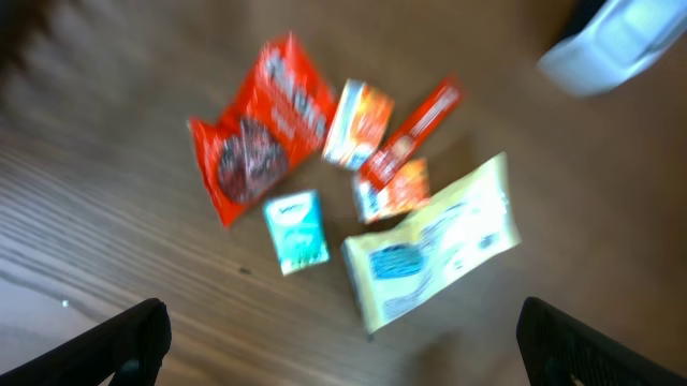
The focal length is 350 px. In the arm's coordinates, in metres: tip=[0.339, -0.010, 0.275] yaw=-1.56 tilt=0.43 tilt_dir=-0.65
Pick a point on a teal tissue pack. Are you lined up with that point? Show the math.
Teal tissue pack: pixel (292, 210)
Spot straight below the gripper: (270, 194)
Error right in the image ≈ 0.019 m
Error up in the image ≈ -0.013 m
Image right, in the arm's axes = (cos(yaw), sin(yaw)) = (cos(-1.56), sin(-1.56)) = (0.011, -1.000)
Image up, in the arm's axes = (-sin(yaw), cos(yaw)) = (1.000, 0.011)
Move = error right × image right + error up × image up = 0.019 × (0.011, -1.000) + (-0.013) × (1.000, 0.011) = (-0.013, -0.019) m
Target = tip + move = (0.339, -0.010) + (-0.013, -0.019) = (0.326, -0.029) m
Distance to move = √((-0.013)² + (-0.019)²) = 0.023 m
Lined up (within 0.02 m)? 0.023 ≥ 0.02, so no
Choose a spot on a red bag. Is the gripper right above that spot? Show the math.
Red bag: pixel (268, 133)
Spot straight below the gripper: (270, 194)
Error right in the image ≈ -0.004 m
Error up in the image ≈ 0.060 m
Image right, in the arm's axes = (cos(yaw), sin(yaw)) = (cos(-1.56), sin(-1.56)) = (0.011, -1.000)
Image up, in the arm's axes = (-sin(yaw), cos(yaw)) = (1.000, 0.011)
Move = error right × image right + error up × image up = -0.004 × (0.011, -1.000) + 0.060 × (1.000, 0.011) = (0.060, 0.005) m
Target = tip + move = (0.339, -0.010) + (0.060, 0.005) = (0.399, -0.005) m
Distance to move = √(0.060² + 0.005²) = 0.060 m
Lined up (within 0.02 m)? 0.060 ≥ 0.02, so no
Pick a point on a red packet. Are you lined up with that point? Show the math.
Red packet: pixel (380, 167)
Spot straight below the gripper: (270, 194)
Error right in the image ≈ 0.108 m
Error up in the image ≈ 0.029 m
Image right, in the arm's axes = (cos(yaw), sin(yaw)) = (cos(-1.56), sin(-1.56)) = (0.011, -1.000)
Image up, in the arm's axes = (-sin(yaw), cos(yaw)) = (1.000, 0.011)
Move = error right × image right + error up × image up = 0.108 × (0.011, -1.000) + 0.029 × (1.000, 0.011) = (0.030, -0.108) m
Target = tip + move = (0.339, -0.010) + (0.030, -0.108) = (0.369, -0.118) m
Distance to move = √(0.030² + (-0.108)²) = 0.112 m
Lined up (within 0.02 m)? 0.112 ≥ 0.02, so no
